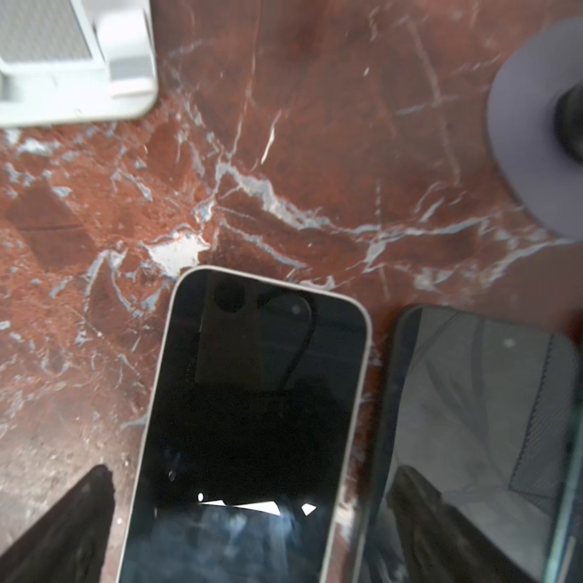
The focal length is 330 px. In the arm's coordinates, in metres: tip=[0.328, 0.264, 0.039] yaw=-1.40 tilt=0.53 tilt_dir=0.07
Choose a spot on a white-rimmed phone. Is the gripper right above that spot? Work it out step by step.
White-rimmed phone: at (248, 428)
Going straight down, the gripper lands at: (248, 451)
Gap right in the picture ≈ -0.001 m
Gap up in the picture ≈ 0.008 m
Picture right, in the arm's axes = (cos(yaw), sin(yaw)) = (cos(-1.40), sin(-1.40)) = (0.170, -0.985)
Picture up, in the arm's axes = (-sin(yaw), cos(yaw)) = (0.985, 0.170)
Move = gap right × picture right + gap up × picture up = -0.001 × (0.170, -0.985) + 0.008 × (0.985, 0.170) = (0.008, 0.002) m
New position = tip + move = (0.328, 0.264) + (0.008, 0.002) = (0.336, 0.266) m
Length of the move = √(0.008² + 0.002²) = 0.008 m
Lined up (within 0.02 m)? 0.008 < 0.02, so yes
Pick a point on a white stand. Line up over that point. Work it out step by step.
White stand: at (46, 66)
Going straight down, the gripper lands at: (248, 451)
Gap right in the picture ≈ -0.069 m
Gap up in the picture ≈ 0.120 m
Picture right, in the arm's axes = (cos(yaw), sin(yaw)) = (cos(-1.40), sin(-1.40)) = (0.170, -0.985)
Picture up, in the arm's axes = (-sin(yaw), cos(yaw)) = (0.985, 0.170)
Move = gap right × picture right + gap up × picture up = -0.069 × (0.170, -0.985) + 0.120 × (0.985, 0.170) = (0.106, 0.088) m
New position = tip + move = (0.328, 0.264) + (0.106, 0.088) = (0.434, 0.352) m
Length of the move = √(0.106² + 0.088²) = 0.138 m
Lined up before moving (within 0.02 m)? 0.138 ≥ 0.02, so no
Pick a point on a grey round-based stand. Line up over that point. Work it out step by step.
Grey round-based stand: at (526, 167)
Going straight down, the gripper lands at: (248, 451)
Gap right in the picture ≈ 0.112 m
Gap up in the picture ≈ 0.102 m
Picture right, in the arm's axes = (cos(yaw), sin(yaw)) = (cos(-1.40), sin(-1.40)) = (0.170, -0.985)
Picture up, in the arm's axes = (-sin(yaw), cos(yaw)) = (0.985, 0.170)
Move = gap right × picture right + gap up × picture up = 0.112 × (0.170, -0.985) + 0.102 × (0.985, 0.170) = (0.120, -0.093) m
New position = tip + move = (0.328, 0.264) + (0.120, -0.093) = (0.448, 0.171) m
Length of the move = √(0.120² + (-0.093)²) = 0.152 m
Lined up before moving (within 0.02 m)? 0.152 ≥ 0.02, so no
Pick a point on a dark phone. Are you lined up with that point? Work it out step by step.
Dark phone: at (471, 443)
Going straight down, the gripper lands at: (248, 451)
Gap right in the picture ≈ 0.083 m
Gap up in the picture ≈ 0.002 m
Picture right, in the arm's axes = (cos(yaw), sin(yaw)) = (cos(-1.40), sin(-1.40)) = (0.170, -0.985)
Picture up, in the arm's axes = (-sin(yaw), cos(yaw)) = (0.985, 0.170)
Move = gap right × picture right + gap up × picture up = 0.083 × (0.170, -0.985) + 0.002 × (0.985, 0.170) = (0.016, -0.081) m
New position = tip + move = (0.328, 0.264) + (0.016, -0.081) = (0.344, 0.183) m
Length of the move = √(0.016² + (-0.081)²) = 0.083 m
Lined up (within 0.02 m)? 0.083 ≥ 0.02, so no
